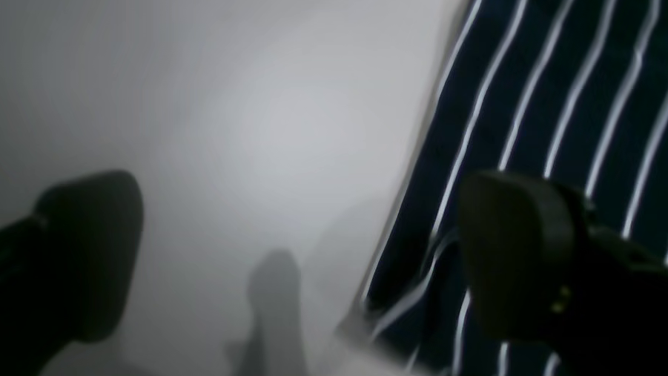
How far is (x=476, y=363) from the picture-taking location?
0.743ft

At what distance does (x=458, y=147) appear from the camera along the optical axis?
0.834ft

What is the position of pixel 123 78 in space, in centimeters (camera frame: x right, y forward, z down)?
(-14.3, 27.1, -7.4)

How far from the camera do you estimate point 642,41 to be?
0.865 feet

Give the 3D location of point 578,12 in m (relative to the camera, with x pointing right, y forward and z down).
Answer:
(0.153, 0.270, -0.110)

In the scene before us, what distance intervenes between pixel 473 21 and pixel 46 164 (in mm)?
296

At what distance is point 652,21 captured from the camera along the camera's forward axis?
0.265 meters

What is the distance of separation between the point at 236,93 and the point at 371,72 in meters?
0.088

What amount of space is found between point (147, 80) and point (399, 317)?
0.738 feet

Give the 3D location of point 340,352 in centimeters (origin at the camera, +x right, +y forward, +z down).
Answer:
(0.4, 23.0, 9.6)

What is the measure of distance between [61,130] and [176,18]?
109 millimetres

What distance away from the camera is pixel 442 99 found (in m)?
0.262

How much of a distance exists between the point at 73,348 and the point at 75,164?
11.9 cm

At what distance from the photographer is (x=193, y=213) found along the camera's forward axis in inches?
9.86

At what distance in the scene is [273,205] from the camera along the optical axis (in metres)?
0.250

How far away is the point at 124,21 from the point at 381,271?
245 mm

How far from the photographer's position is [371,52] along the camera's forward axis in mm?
271

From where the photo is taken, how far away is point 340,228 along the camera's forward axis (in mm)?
246
